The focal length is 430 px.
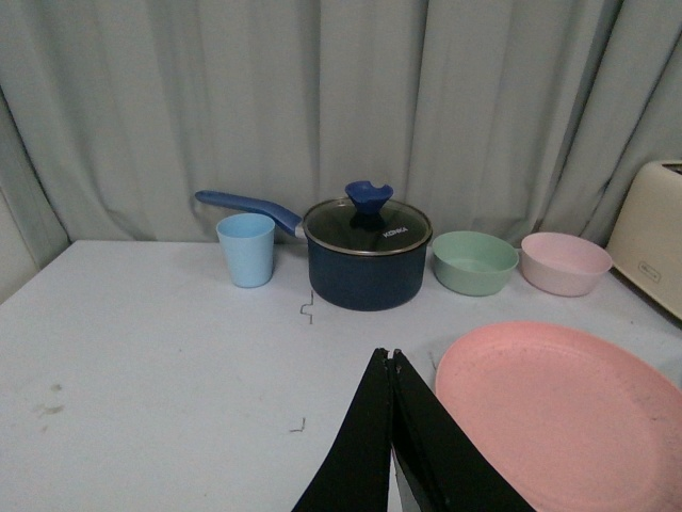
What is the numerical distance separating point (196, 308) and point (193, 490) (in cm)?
24.9

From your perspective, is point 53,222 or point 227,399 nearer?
point 227,399

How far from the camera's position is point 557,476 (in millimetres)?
346

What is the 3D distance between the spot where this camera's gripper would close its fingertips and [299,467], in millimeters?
300

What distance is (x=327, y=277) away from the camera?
0.534m

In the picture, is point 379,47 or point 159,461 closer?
point 159,461

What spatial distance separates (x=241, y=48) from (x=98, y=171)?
28.0 cm

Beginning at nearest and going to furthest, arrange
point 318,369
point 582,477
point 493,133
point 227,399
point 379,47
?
point 582,477
point 227,399
point 318,369
point 379,47
point 493,133

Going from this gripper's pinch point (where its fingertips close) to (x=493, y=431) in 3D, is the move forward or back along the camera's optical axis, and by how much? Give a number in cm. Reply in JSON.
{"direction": "forward", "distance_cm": 27.9}

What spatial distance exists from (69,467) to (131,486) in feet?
0.200

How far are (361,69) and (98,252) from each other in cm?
48.4

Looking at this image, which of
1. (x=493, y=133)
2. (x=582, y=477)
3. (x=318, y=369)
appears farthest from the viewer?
(x=493, y=133)

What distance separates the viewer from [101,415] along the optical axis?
0.401m

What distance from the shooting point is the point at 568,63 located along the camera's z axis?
512mm

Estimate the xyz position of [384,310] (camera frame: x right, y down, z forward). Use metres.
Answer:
(0.056, 0.063, 0.554)

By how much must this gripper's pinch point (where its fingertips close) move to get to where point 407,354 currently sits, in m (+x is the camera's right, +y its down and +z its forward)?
(0.067, 0.083, 0.379)

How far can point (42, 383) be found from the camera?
1.419ft

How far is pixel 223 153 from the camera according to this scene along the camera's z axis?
1.898 ft

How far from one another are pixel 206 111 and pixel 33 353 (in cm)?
35.2

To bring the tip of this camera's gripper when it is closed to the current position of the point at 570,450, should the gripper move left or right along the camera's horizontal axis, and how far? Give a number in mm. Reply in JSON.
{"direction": "right", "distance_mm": 192}

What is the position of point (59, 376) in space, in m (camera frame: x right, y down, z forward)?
(-0.295, 0.119, 0.442)

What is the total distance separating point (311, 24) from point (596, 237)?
1.710 feet

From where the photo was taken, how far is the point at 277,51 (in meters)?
0.510

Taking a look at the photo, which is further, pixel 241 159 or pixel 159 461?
pixel 241 159

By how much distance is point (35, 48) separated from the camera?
49.9 centimetres

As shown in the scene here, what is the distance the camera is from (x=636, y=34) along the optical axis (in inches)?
19.52

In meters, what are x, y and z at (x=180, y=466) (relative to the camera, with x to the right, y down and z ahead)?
(-0.135, 0.173, 0.357)
